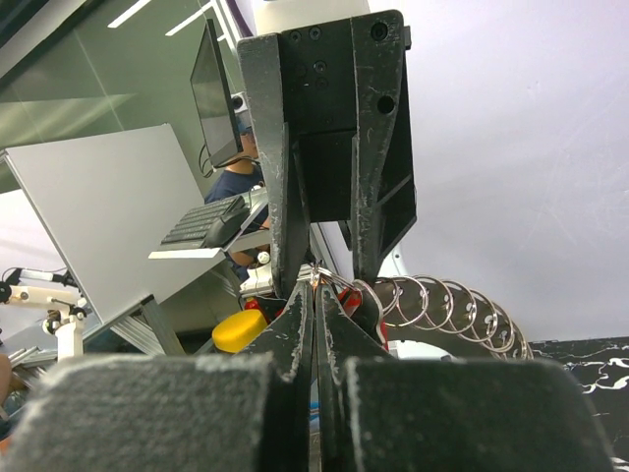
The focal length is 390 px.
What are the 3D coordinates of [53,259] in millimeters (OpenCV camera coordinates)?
(-1964, 140, 2824)

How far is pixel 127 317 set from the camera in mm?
2205

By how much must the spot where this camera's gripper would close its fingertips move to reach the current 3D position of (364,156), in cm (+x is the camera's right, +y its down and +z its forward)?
(2.1, -5.4, 1.3)

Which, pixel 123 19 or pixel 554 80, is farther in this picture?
pixel 123 19

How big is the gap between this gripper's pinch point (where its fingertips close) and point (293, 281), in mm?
11

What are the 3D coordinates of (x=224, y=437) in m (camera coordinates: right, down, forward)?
(-0.009, 0.020, 0.038)

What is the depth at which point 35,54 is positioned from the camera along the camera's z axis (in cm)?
302.6

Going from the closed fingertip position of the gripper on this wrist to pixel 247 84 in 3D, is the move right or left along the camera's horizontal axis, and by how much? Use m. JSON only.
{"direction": "left", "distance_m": 0.032}

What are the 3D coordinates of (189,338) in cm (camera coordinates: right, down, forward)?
(-104.2, 79.5, 309.6)

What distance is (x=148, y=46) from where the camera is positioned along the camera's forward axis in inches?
101.95

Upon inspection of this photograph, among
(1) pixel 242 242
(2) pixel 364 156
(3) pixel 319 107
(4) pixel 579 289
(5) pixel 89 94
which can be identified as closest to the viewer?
(2) pixel 364 156

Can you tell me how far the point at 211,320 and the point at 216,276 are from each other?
1.473ft

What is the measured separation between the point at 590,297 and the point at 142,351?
2.34 m

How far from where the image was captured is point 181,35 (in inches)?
97.21

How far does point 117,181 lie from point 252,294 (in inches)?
51.50

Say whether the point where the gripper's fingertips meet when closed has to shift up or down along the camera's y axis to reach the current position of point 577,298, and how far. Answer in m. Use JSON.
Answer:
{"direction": "down", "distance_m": 0.082}

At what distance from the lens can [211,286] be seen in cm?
302.9

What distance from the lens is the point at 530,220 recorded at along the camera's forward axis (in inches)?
25.60

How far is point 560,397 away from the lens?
3.2 cm

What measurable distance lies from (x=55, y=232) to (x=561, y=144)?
2130 mm

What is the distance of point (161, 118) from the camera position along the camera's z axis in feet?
9.02

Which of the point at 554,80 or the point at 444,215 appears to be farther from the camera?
the point at 444,215

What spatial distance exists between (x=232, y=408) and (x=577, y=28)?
27.24 inches

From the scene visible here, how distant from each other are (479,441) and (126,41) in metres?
3.25

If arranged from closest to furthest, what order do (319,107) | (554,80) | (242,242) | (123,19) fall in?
(319,107) → (554,80) → (242,242) → (123,19)

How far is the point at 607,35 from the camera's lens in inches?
20.55

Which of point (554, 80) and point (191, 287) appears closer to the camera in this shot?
point (554, 80)
